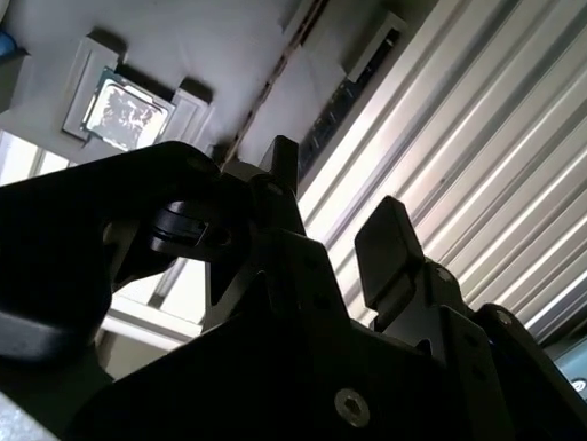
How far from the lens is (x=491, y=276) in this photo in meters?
0.317

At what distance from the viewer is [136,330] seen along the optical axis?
1.098ft

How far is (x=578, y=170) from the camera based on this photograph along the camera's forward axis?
27.2 cm

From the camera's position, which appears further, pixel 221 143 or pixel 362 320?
pixel 362 320

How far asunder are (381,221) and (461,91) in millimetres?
137

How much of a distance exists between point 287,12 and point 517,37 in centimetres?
12.1

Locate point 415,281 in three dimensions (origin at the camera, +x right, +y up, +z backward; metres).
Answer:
(0.032, -0.016, -0.118)

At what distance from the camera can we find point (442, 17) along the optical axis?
222mm

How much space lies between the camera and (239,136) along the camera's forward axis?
246 millimetres

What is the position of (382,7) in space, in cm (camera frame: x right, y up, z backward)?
(4.3, 10.3, -21.4)

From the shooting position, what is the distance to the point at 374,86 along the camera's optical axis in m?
0.234

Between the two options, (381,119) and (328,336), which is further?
(381,119)

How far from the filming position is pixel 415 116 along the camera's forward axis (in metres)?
0.250

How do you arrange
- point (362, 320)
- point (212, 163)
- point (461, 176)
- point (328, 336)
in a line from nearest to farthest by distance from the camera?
point (328, 336), point (212, 163), point (461, 176), point (362, 320)

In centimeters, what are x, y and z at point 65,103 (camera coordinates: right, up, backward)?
(-11.3, 5.8, -22.6)

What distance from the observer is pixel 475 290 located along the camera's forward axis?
0.323 meters

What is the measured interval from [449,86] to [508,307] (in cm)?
18.2

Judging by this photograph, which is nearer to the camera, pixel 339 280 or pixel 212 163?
pixel 212 163

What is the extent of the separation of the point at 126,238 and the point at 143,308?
251 mm

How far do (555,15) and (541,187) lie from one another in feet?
0.340

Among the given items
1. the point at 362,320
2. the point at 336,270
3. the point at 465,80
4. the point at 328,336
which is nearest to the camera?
the point at 328,336

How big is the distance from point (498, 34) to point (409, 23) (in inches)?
1.97

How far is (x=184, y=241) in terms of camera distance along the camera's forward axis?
4.09 inches
